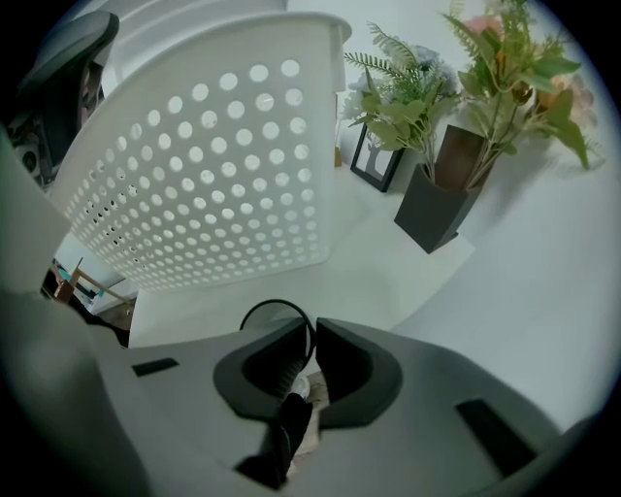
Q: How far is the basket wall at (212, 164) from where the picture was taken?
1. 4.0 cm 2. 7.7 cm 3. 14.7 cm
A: 2. 7.7 cm
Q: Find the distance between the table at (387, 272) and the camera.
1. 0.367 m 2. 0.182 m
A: 2. 0.182 m
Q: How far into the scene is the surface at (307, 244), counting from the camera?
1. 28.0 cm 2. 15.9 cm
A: 2. 15.9 cm
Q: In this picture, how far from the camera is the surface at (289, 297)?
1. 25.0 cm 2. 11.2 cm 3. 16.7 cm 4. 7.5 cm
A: 3. 16.7 cm
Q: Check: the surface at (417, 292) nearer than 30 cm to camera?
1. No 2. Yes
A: 2. Yes
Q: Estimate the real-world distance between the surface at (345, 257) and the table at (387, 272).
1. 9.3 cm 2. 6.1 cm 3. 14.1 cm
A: 2. 6.1 cm
